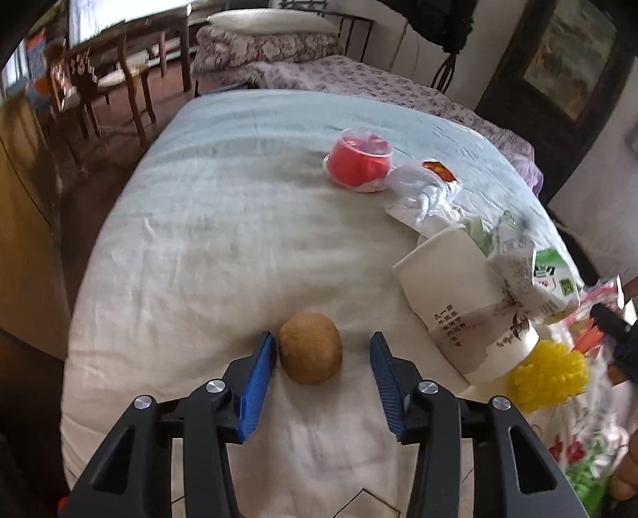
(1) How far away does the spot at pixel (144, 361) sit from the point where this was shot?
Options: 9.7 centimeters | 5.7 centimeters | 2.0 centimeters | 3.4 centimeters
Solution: 9.7 centimeters
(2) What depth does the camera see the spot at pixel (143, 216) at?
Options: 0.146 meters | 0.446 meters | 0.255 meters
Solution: 0.146 meters
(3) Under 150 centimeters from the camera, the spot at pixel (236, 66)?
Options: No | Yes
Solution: Yes
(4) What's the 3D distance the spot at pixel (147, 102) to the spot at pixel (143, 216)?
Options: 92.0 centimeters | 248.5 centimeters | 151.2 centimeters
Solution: 151.2 centimeters
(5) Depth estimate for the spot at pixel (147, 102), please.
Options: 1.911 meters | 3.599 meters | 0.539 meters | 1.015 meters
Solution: 1.015 meters
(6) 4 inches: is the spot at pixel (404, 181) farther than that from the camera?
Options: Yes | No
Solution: Yes
